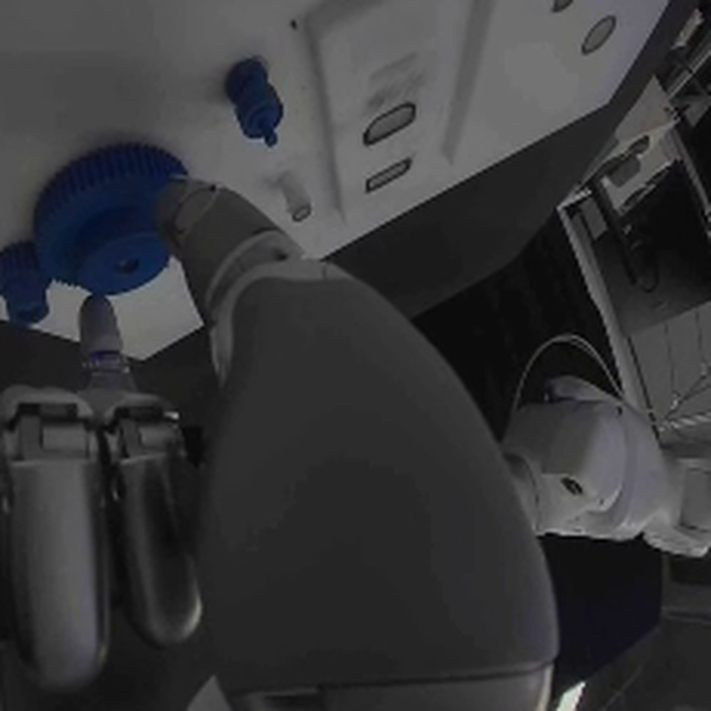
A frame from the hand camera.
1. Looking at this photo, what's the depth of pixel (66,176)? (in inches)
Measured from the camera, pixel (66,176) is 3.9in away.
2. In the actual world, pixel (340,121) is how far from the small blue peg at (250,93)? (in inches)
The Euclidean distance from pixel (340,121) to the small blue peg at (250,93) measures 1.8in.
3. In this picture, how far from the camera is the small blue peg at (250,93)? (in inches)
The z-distance from the camera to the small blue peg at (250,93) is 4.3in.
4. Taking depth into account, what's the distance between pixel (155,75) and pixel (4,13)? (in inches)
Pixel (155,75) and pixel (4,13) sit about 1.8in from each other.
5. From this vantage point, how far off is pixel (4,13)? (in inches)
The estimated depth of pixel (4,13) from the camera is 2.1in.
6. Relative to the camera, is pixel (340,121) farther off than pixel (441,269)? (yes/no)
no
